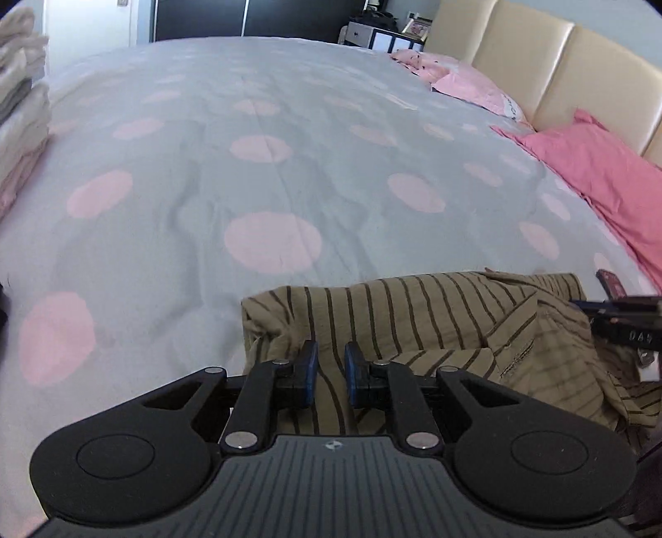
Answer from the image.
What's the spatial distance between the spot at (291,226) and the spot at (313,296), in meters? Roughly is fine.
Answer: around 0.10 m
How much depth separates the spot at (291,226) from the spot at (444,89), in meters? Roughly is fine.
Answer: around 0.61 m
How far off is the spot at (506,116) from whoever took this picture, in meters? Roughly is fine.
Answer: around 0.89 m
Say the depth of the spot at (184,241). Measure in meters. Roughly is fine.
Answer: around 0.21 m
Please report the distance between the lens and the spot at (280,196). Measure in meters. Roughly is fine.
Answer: around 0.27 m
